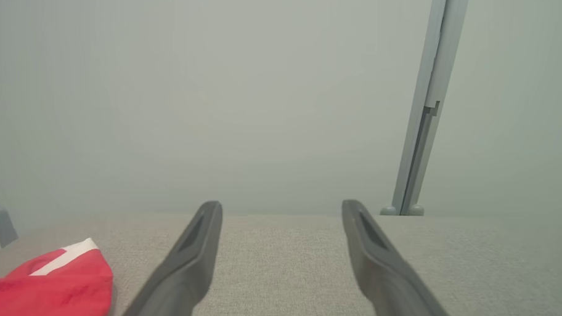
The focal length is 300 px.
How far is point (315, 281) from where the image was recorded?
29.4 centimetres

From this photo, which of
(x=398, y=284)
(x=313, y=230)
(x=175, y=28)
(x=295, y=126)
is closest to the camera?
(x=398, y=284)

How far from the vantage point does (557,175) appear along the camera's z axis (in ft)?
2.46

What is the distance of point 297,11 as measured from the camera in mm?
614

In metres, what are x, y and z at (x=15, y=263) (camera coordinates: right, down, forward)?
(-0.304, 0.120, 0.332)

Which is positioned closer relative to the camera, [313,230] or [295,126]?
[313,230]

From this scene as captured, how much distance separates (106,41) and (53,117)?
0.651 ft

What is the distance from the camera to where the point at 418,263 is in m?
0.33

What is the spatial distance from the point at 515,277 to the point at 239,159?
540 millimetres

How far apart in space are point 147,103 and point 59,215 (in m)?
0.36

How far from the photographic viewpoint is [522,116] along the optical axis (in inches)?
27.58

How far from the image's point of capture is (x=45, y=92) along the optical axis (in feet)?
2.05

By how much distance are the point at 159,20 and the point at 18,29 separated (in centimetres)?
26.7

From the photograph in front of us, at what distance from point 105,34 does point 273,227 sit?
1.644 ft

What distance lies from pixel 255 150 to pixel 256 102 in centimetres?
10.6

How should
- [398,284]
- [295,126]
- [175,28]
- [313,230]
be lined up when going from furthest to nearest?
[295,126] > [175,28] > [313,230] > [398,284]

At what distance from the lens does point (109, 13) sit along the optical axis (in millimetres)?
591

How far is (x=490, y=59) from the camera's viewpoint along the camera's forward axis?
2.168 feet

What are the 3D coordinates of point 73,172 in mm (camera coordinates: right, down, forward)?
(-466, 33, 682)

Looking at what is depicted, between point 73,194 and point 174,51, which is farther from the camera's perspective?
point 73,194

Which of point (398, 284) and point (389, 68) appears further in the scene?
point (389, 68)

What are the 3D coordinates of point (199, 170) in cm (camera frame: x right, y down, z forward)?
(-18.7, 3.0, 70.1)

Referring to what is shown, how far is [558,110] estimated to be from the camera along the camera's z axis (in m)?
0.70
